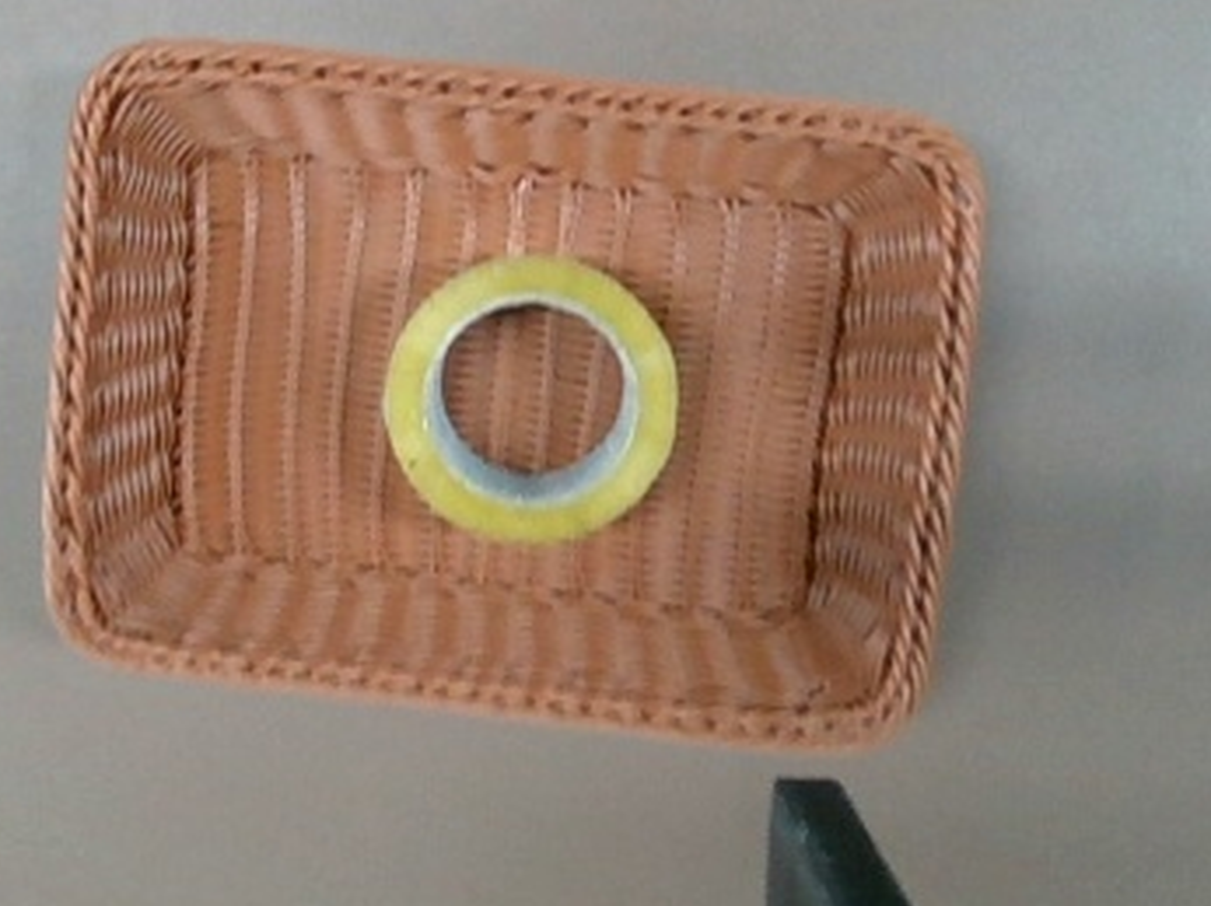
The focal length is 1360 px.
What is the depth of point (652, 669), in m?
0.547
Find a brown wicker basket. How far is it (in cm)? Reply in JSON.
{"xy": [274, 201], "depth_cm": 57.4}
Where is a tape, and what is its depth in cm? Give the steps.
Pixel: (484, 498)
Edges: (386, 398), (677, 398)
Size in pixels = 677 − 386 = 291 px
True size ≈ 11.2 cm
Depth = focal length × true size ÷ size in pixels = 1360 × 11.2 ÷ 291 = 52.3 cm
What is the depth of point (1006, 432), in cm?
56.9
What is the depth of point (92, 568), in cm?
53.7
